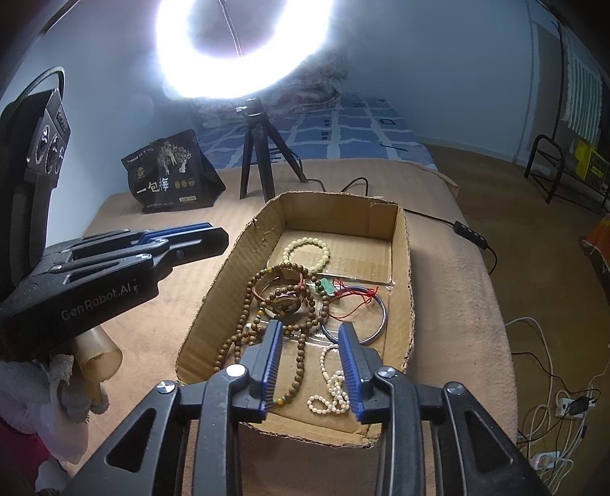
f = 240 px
> So is point (x=459, y=266) further from the camera than 0.2 metres, would you say? Write 1 for yes and 0 for no.
1
> Distance of point (x=387, y=80) from the lens?
About 1.075 metres.
> Where in the image can you see the black tripod?
(x=259, y=153)
> Compute the depth of the shallow cardboard box at (x=403, y=275) in camera coordinates.
About 0.210 metres.
> Which one is closer up, point (x=216, y=75) or the inline switch at (x=468, y=233)?
Point (x=216, y=75).
> Point to a green pendant, then give the depth in metres.
(x=325, y=286), 0.263 metres
